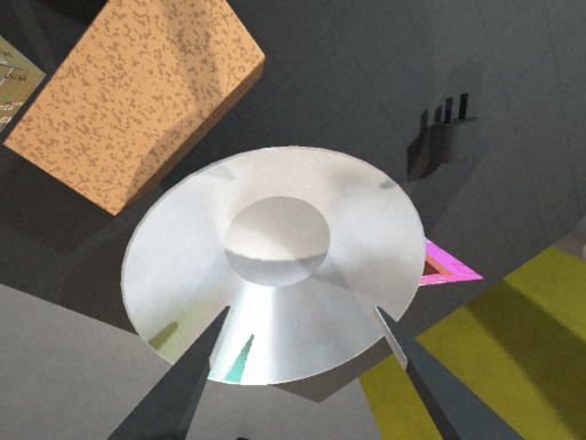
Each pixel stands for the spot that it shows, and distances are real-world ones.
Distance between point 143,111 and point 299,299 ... 19.8 centimeters
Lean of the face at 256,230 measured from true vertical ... 90°
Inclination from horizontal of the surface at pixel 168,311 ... 57°
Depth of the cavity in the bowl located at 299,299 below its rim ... 6.7 centimeters
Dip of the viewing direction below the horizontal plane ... 62°
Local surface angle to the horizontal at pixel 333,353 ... 62°
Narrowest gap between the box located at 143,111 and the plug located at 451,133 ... 14.4 centimeters
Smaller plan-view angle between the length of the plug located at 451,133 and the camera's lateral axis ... 76°
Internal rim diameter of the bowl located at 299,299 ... 19.8 centimeters
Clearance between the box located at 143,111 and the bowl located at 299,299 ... 1.7 centimeters
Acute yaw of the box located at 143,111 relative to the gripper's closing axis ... 42°
